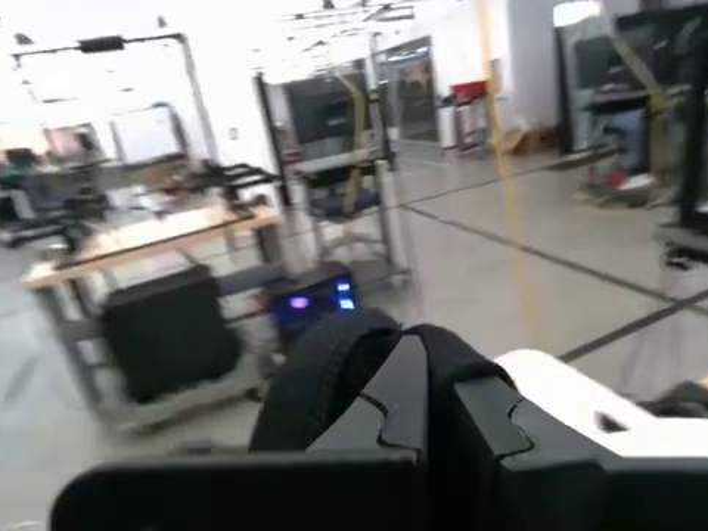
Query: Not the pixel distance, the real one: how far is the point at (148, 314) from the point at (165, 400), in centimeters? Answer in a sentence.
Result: Going straight from the point at (148, 314) to the point at (165, 400) covers 43.9 centimeters.
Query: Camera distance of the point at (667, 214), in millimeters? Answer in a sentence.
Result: In this image, the depth of the point at (667, 214) is roughly 3998 millimeters.
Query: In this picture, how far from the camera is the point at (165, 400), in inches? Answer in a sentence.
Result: The depth of the point at (165, 400) is 90.2 inches.
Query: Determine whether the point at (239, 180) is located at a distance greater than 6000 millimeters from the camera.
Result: no
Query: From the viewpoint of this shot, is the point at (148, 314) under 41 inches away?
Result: no
